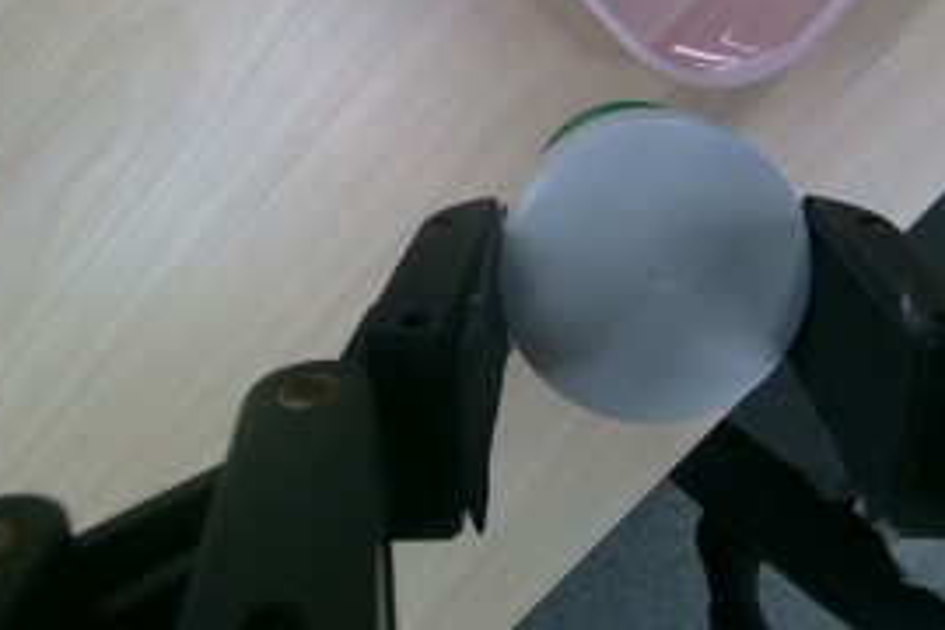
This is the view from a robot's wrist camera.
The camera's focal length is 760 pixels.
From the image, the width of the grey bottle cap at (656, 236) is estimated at 0.04m.
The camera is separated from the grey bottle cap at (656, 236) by 0.09m.
